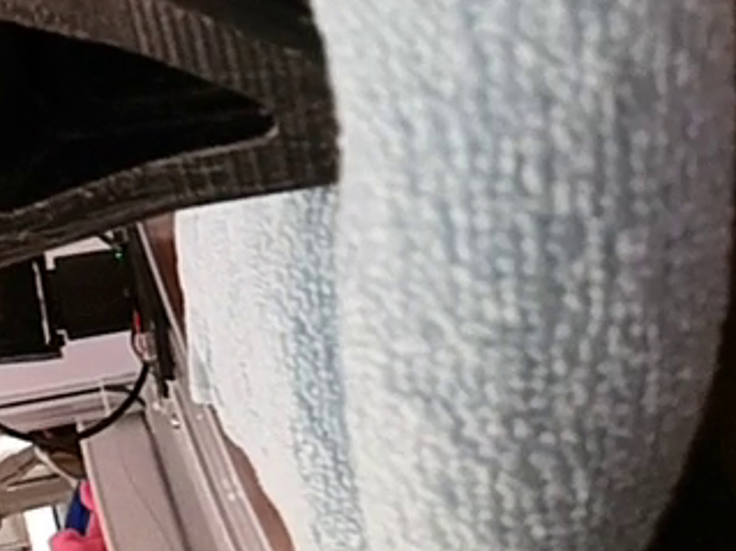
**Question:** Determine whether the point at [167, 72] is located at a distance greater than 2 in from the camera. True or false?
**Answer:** True

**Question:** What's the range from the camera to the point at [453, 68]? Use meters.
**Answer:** Around 0.052 m.

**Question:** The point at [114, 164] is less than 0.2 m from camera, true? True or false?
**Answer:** True

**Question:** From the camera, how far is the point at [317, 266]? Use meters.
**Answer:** 0.102 m, roughly.

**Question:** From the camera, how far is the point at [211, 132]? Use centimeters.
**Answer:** It's about 9.3 cm away.

